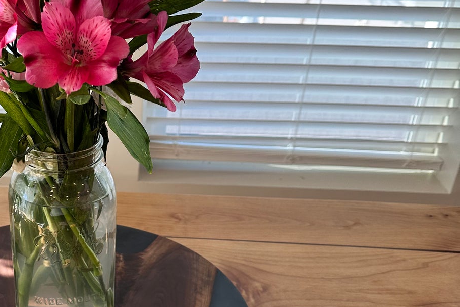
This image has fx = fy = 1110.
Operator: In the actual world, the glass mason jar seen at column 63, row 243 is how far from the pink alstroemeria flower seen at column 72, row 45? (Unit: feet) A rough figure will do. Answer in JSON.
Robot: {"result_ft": 1}
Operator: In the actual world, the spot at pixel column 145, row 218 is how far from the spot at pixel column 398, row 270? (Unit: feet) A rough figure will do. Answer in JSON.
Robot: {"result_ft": 1}
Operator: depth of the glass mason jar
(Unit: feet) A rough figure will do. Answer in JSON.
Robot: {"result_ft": 3}
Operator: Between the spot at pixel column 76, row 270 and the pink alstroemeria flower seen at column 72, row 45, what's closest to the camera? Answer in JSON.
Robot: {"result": "pink alstroemeria flower seen at column 72, row 45"}
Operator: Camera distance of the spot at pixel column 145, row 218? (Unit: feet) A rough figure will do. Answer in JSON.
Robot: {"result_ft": 5}
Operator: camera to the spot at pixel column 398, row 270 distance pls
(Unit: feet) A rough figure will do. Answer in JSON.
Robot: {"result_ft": 4}
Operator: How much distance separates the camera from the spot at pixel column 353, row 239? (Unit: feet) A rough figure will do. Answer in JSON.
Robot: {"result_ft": 5}
